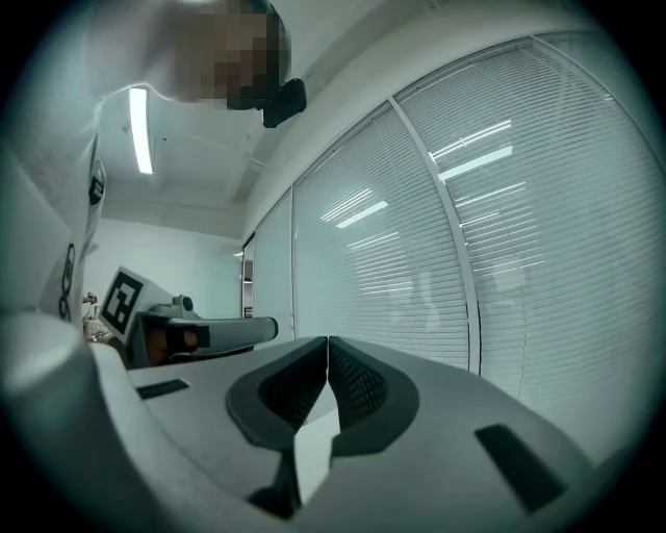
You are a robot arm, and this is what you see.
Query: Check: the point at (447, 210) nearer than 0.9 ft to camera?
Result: No
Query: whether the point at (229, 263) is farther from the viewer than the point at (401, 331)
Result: Yes
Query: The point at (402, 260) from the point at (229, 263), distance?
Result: Approximately 9 ft.
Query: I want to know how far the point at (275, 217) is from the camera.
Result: The depth is 5 ft.
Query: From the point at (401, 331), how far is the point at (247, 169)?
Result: My estimate is 10 ft.
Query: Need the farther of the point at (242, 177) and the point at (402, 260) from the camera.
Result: I'd go with the point at (242, 177).
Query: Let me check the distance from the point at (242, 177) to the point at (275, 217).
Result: ~6 ft
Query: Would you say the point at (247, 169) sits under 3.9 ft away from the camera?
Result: No
